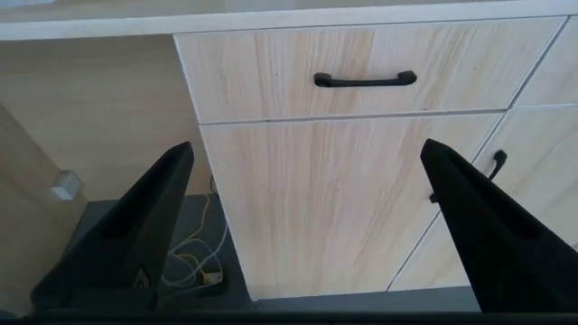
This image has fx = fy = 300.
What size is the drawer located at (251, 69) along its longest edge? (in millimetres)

roughly 463 mm

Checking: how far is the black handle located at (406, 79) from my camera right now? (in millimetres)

roughly 384 mm

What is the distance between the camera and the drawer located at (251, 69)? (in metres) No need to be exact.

roughly 0.36 m

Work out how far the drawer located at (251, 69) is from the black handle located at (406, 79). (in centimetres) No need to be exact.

roughly 20 cm

